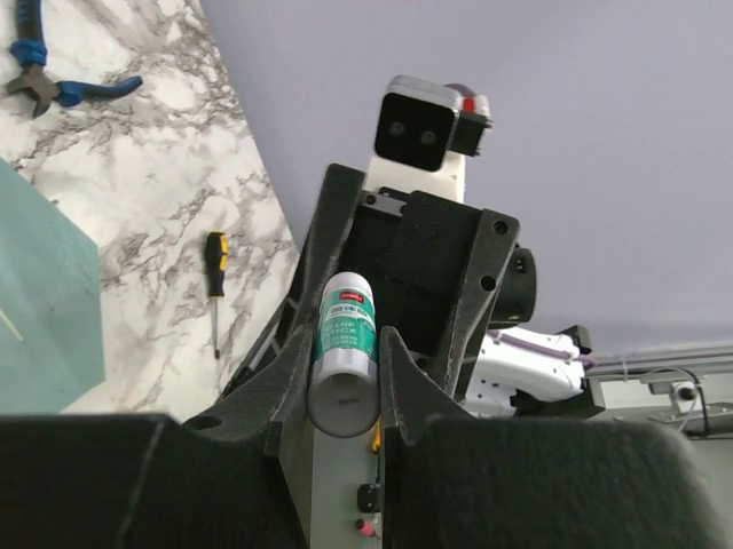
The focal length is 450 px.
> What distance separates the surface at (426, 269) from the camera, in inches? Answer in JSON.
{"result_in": 9.4}
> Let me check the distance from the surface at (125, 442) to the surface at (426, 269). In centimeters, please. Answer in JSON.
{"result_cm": 21.3}
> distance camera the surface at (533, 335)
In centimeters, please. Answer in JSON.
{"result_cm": 45.3}
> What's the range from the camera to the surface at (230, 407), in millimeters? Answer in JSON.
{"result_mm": 81}
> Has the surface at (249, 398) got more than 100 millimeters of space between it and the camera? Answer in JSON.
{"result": false}
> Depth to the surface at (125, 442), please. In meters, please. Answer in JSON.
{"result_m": 0.032}
